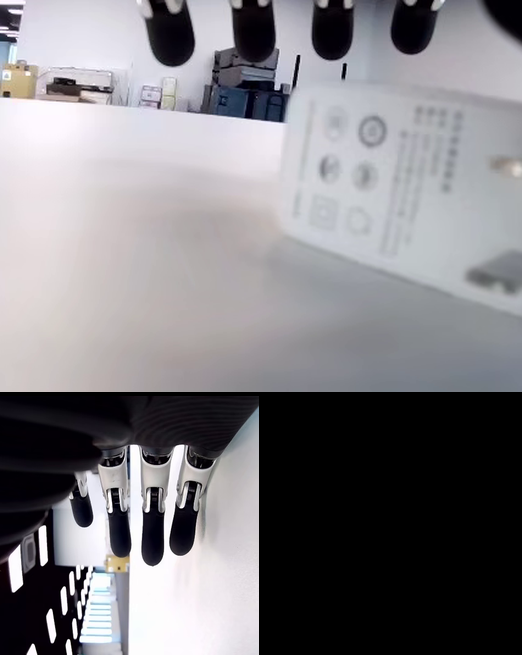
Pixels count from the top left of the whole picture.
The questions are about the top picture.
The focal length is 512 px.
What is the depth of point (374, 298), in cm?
6.3
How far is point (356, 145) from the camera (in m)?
0.072
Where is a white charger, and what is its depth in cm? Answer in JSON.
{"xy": [454, 199], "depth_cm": 6.2}
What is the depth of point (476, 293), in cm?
6.1
